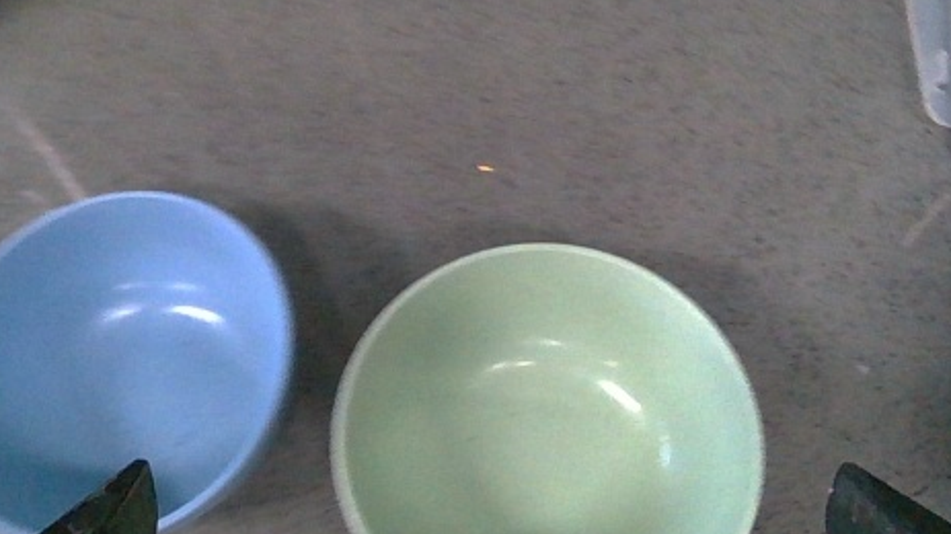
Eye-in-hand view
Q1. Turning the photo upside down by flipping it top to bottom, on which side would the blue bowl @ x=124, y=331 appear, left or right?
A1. left

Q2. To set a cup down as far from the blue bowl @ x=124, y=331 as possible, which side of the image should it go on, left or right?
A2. right

